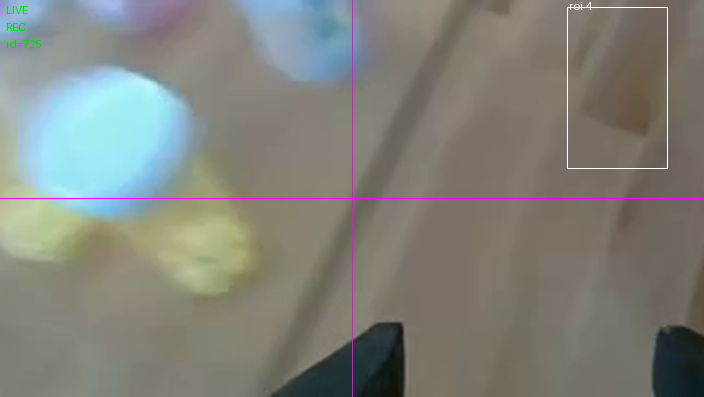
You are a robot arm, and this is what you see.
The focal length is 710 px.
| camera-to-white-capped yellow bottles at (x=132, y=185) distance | 13 cm |
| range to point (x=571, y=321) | 31 cm |
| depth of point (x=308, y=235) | 19 cm |
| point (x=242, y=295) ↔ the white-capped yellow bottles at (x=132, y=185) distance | 6 cm |
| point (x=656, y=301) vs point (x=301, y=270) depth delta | 12 cm |
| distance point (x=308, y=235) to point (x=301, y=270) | 1 cm |
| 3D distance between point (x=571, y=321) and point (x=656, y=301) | 4 cm |
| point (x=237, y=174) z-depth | 20 cm |
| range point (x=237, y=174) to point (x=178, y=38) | 5 cm |
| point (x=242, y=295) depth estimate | 18 cm |
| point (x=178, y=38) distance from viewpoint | 22 cm |
